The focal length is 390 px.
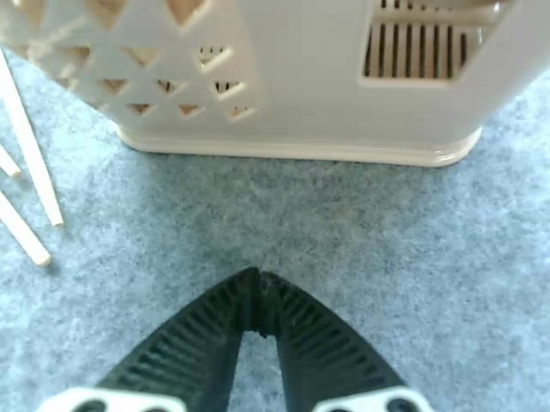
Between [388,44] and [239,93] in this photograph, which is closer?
[239,93]

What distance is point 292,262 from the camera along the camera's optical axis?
0.143m

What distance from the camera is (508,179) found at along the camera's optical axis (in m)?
0.142

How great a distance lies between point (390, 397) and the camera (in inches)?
2.94

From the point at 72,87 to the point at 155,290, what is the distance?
75 mm

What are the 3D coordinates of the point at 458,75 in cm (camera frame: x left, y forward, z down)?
(-3.9, 8.8, -3.0)

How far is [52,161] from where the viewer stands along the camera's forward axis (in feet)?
0.524

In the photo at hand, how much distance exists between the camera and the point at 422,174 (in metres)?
0.145

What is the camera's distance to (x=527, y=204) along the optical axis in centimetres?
14.0

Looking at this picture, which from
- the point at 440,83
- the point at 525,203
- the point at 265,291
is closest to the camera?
the point at 440,83

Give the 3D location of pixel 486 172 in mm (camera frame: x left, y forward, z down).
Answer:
(-74, 143, -12)

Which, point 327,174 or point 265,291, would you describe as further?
point 327,174

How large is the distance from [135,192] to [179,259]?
0.033 metres

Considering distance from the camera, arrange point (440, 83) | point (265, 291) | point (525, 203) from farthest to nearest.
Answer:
point (525, 203)
point (265, 291)
point (440, 83)

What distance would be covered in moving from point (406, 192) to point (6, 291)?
6.21 inches

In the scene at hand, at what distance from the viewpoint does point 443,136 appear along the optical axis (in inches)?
4.94

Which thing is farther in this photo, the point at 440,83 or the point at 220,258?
the point at 220,258

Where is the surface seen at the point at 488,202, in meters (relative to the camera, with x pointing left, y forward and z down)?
(-0.074, 0.141, -0.001)

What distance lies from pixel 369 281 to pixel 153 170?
0.310 feet

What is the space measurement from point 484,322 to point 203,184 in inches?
4.45

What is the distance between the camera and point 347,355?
0.294ft

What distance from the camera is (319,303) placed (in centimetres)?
11.0

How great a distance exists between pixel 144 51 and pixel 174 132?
0.051 metres
